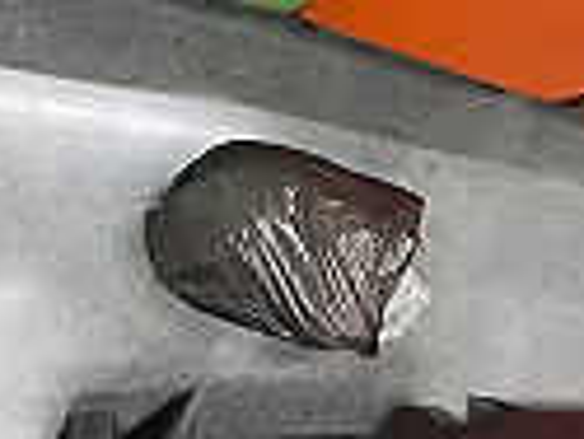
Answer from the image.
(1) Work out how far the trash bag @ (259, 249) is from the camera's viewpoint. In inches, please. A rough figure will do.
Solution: Approximately 19 inches
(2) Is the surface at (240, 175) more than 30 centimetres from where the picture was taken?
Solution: Yes
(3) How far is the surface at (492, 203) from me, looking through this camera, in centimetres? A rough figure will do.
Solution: Approximately 99 centimetres
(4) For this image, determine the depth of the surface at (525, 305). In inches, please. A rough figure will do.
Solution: Approximately 41 inches
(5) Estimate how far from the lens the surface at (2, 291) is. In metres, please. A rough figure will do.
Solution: Approximately 0.55 metres
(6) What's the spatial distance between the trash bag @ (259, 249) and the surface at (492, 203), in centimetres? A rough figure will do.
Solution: Approximately 71 centimetres
